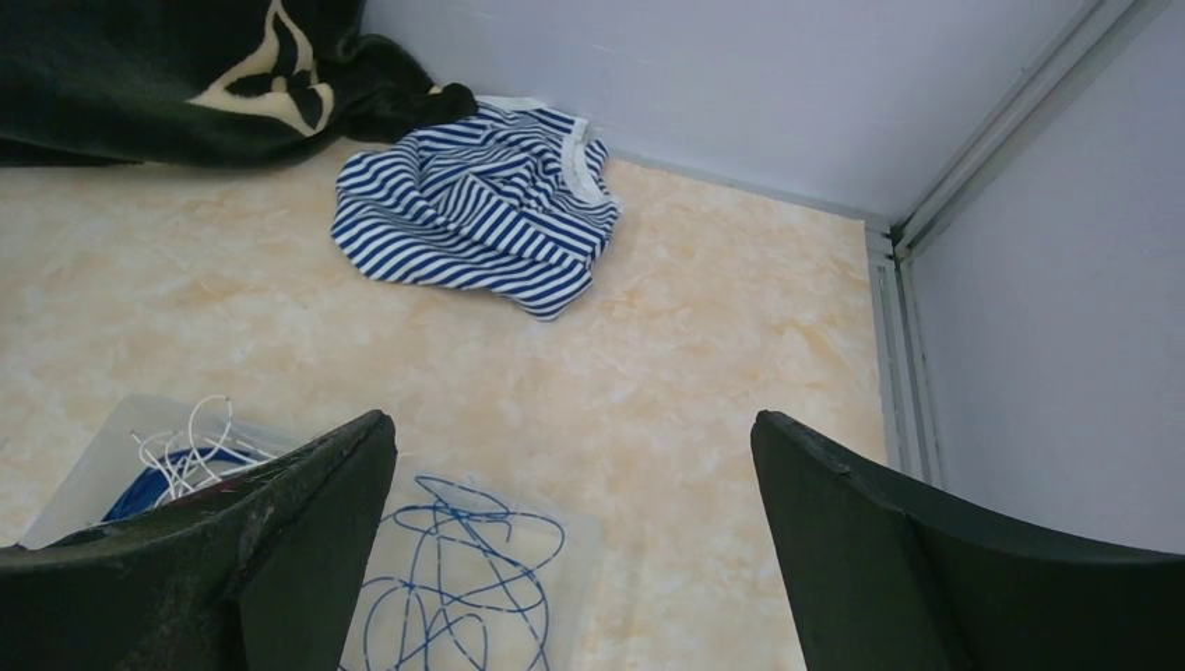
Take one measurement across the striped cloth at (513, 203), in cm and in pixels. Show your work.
Actual span ~ 23.0 cm
Edges: (347, 163), (612, 228)
Span in the image = sqrt((612 - 347)**2 + (228 - 163)**2) = 273 px
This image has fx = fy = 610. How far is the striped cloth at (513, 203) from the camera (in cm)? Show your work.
Distance = focal length * actual span / span in the image = 610 * 23.0 / 273 = 51.4 cm
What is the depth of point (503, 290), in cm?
46.4
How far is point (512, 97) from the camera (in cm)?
60.7
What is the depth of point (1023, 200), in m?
0.504
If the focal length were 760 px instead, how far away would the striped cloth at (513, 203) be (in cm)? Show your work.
Distance = focal length * actual span / span in the image = 760 * 23.0 / 273 = 64.0 cm
